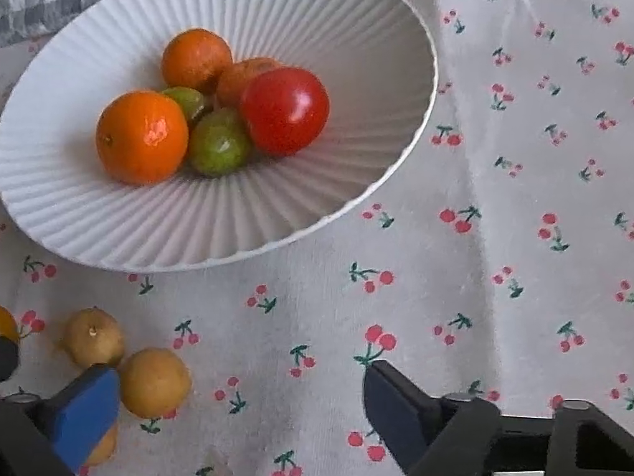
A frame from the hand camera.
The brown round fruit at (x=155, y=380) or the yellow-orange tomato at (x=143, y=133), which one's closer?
brown round fruit
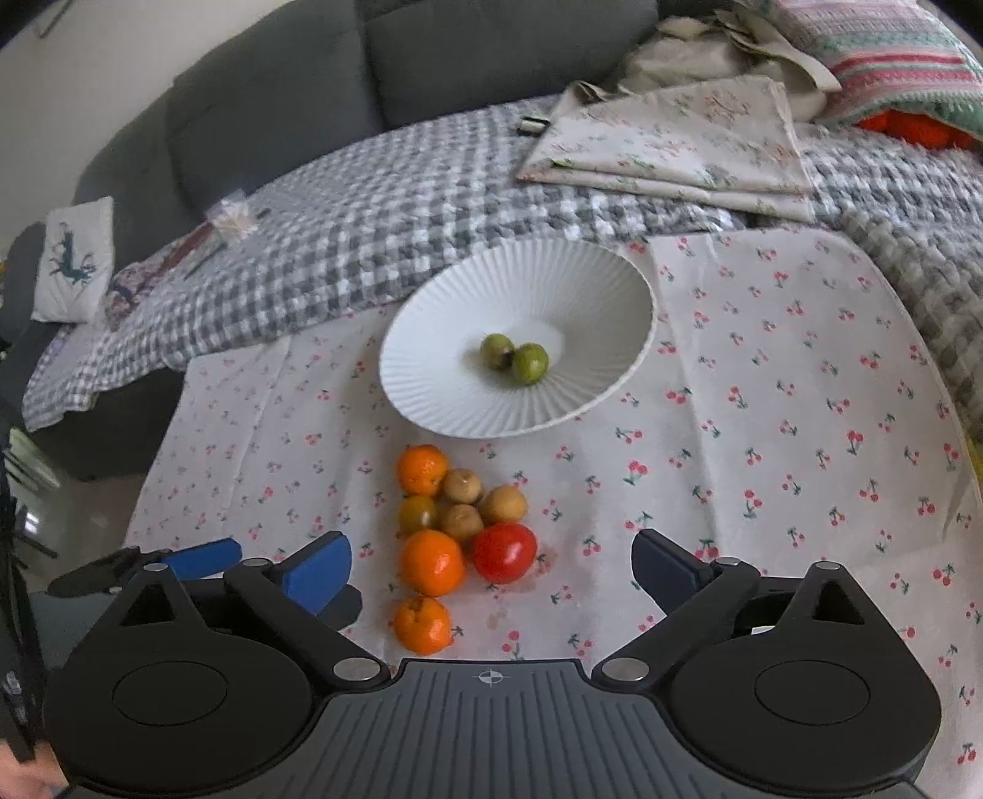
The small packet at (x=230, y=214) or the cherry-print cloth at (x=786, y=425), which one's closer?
cherry-print cloth
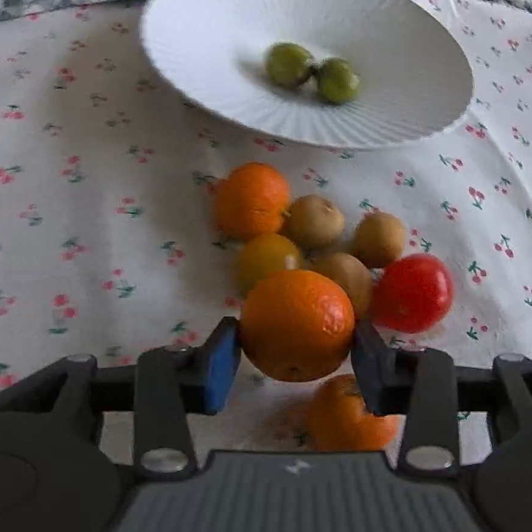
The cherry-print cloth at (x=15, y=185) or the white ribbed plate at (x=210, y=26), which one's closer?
cherry-print cloth
